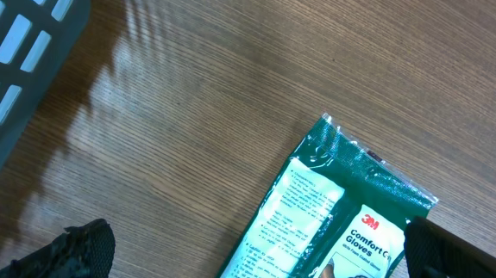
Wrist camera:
Question: How far away is the green pack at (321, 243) from the hand's fingertips? In centimetres, please.
Answer: 15.8 cm

